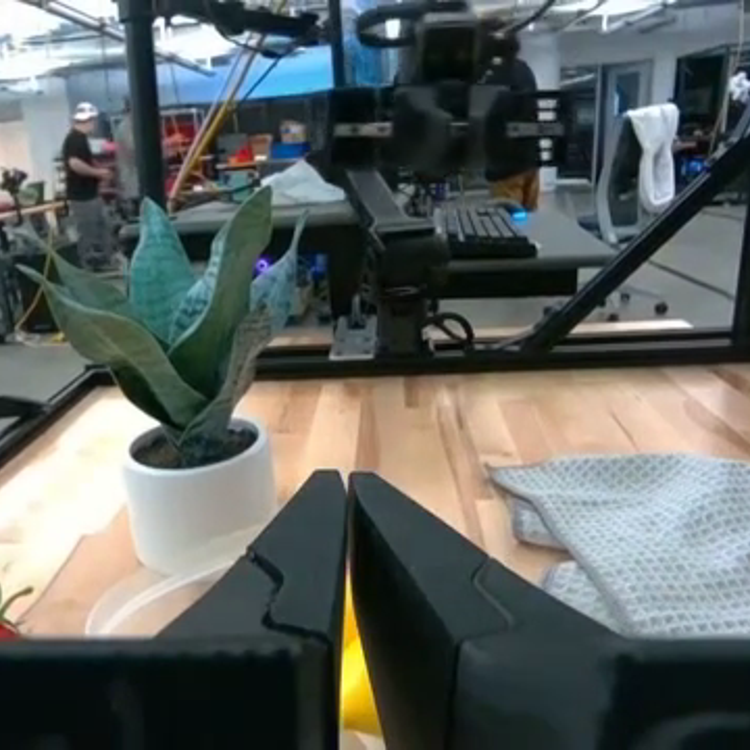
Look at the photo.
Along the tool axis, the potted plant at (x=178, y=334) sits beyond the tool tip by 29cm.
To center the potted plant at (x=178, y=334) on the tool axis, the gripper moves 7cm to the left and 6cm down.
